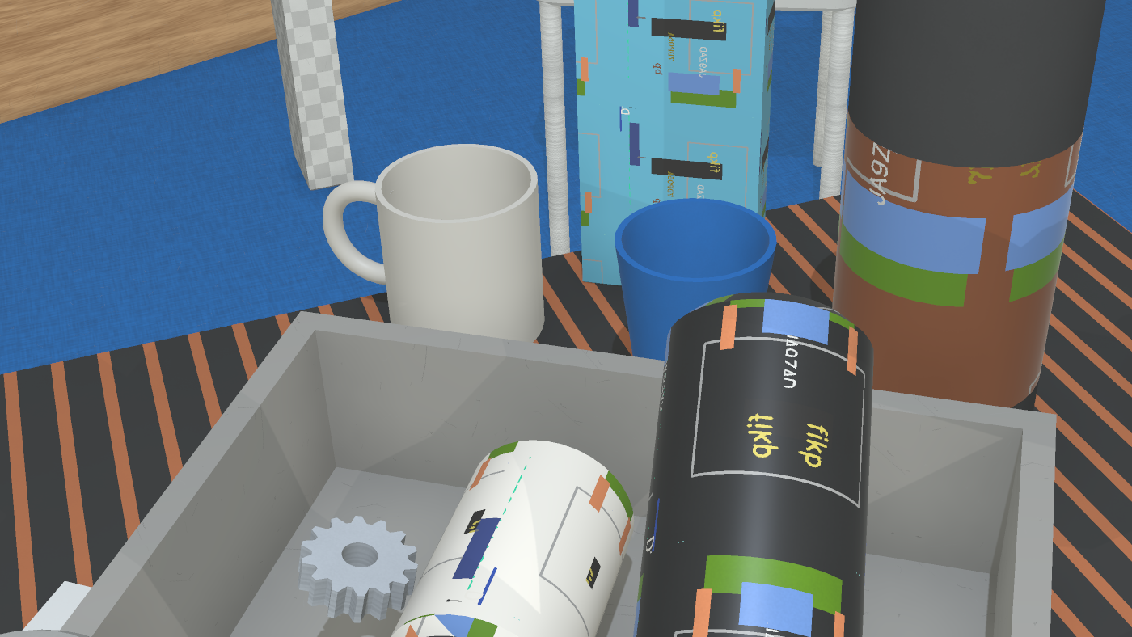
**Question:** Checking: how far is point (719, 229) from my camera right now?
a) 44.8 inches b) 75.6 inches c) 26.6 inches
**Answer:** c

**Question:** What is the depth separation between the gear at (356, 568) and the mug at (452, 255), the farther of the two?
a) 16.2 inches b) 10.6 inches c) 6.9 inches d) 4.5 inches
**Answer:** c

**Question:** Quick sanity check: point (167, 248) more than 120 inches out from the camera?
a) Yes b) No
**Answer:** b

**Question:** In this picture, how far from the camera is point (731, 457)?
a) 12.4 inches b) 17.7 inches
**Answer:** b

